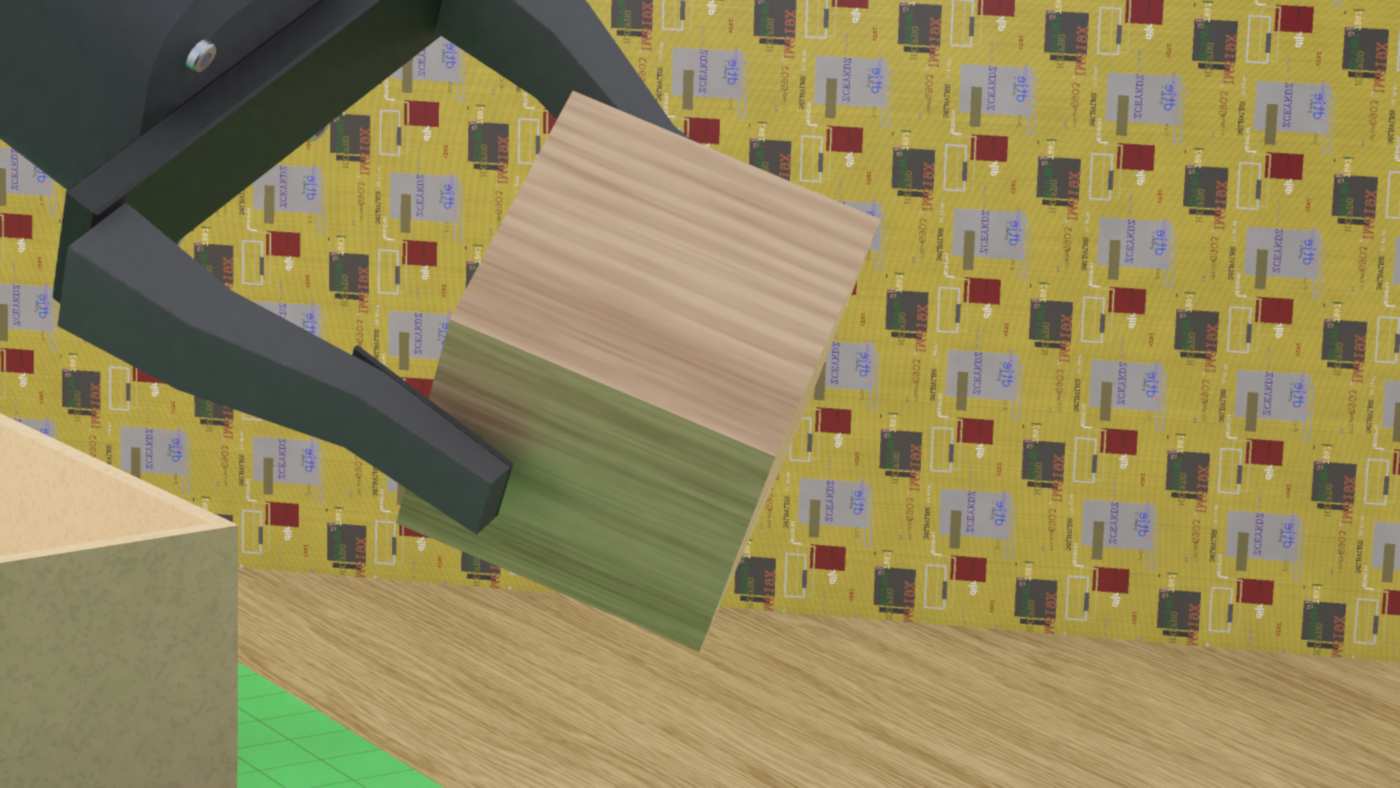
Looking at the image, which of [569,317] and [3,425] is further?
[3,425]

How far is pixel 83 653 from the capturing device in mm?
1016

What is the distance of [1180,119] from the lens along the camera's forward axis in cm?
432.6

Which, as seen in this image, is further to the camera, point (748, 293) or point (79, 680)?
point (79, 680)

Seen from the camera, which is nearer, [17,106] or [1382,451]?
[17,106]

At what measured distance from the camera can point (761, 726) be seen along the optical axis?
13.546ft

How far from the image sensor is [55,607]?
1.007 metres

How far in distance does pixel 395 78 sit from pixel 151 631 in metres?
3.487

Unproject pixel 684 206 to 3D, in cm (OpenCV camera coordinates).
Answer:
(-0.2, -2.7, 53.6)

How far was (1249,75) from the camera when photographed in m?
4.300

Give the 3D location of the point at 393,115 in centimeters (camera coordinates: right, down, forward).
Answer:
(-36.4, -33.1, 449.1)

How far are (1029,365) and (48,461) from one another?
336.0cm

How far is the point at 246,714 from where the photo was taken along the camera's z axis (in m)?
1.252

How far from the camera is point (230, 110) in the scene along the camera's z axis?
54.5 centimetres

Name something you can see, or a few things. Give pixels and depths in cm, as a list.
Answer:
- block (641, 363): 51.6 cm

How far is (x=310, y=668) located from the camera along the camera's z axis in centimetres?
427.8

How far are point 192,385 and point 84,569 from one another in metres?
0.487

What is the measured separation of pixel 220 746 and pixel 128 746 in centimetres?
2.9
